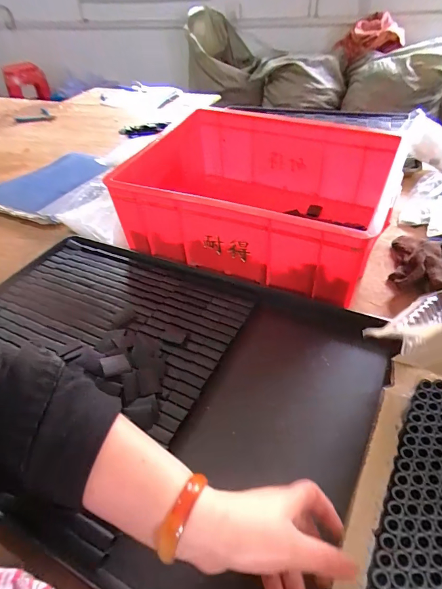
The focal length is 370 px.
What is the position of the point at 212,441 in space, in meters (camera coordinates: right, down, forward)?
(-0.010, 0.162, 0.410)

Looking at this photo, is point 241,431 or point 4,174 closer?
point 241,431

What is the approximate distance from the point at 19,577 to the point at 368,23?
296.8 cm

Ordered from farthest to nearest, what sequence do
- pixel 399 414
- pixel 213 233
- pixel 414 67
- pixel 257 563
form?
pixel 414 67
pixel 213 233
pixel 399 414
pixel 257 563

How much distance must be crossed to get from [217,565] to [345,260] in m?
0.355

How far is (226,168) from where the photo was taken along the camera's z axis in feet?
2.661

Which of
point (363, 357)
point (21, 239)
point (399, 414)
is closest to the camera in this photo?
point (399, 414)

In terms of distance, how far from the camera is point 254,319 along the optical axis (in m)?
0.533

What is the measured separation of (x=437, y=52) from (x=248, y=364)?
229.0cm

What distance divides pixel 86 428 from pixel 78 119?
4.380ft

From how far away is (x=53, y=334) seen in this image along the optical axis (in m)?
0.526

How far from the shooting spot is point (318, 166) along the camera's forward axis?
0.710 meters

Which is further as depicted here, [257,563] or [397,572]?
[397,572]

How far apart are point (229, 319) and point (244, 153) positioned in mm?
403

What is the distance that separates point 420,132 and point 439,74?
164.3 centimetres

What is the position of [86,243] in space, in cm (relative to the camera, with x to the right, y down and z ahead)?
(-25.0, -9.6, 69.2)

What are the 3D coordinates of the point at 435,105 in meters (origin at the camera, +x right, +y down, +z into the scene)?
(1.328, -1.170, 2.292)

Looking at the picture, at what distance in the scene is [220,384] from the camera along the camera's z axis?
454 millimetres

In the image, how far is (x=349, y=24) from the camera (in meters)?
2.218

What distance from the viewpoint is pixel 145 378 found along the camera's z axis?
448mm

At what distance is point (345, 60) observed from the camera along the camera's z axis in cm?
240.3

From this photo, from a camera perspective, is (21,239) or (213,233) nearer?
(213,233)

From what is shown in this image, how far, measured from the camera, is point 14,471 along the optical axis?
285mm
